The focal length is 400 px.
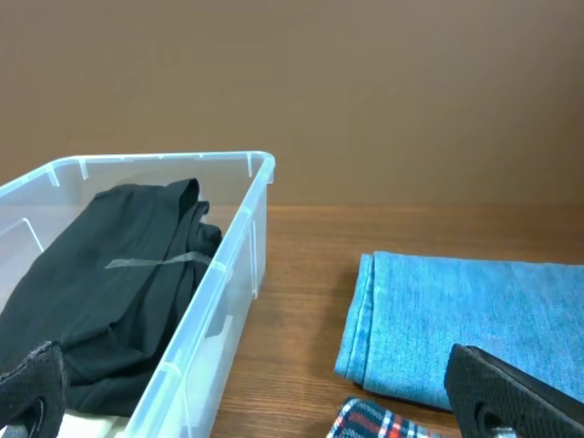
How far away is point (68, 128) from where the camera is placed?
0.615 m

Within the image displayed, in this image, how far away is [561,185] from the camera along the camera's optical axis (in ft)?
1.925

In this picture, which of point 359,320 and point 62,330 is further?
point 359,320

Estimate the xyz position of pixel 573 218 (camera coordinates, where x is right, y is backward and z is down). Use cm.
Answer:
(38.2, -55.7, -0.1)

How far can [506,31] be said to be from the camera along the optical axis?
497 millimetres

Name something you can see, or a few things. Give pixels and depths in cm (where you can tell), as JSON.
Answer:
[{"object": "container wall", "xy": [234, 243], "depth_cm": 26.9}, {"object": "plaid cloth", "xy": [380, 422]}, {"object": "jeans", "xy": [489, 323], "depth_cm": 31.5}]

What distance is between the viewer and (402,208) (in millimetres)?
611

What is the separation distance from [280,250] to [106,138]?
34.7 centimetres

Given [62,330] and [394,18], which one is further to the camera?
[394,18]

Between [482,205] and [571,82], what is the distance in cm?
18.9

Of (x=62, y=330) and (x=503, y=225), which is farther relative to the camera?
(x=503, y=225)

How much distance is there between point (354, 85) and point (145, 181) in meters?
0.306

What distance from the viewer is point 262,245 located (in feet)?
1.378

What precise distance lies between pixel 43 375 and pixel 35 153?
698mm

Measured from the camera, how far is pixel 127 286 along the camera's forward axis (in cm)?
30.6

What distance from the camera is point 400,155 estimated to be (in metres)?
0.586

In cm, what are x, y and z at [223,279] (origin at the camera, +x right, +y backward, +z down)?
(-4.2, -23.9, 3.7)

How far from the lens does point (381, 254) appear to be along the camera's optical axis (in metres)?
0.407
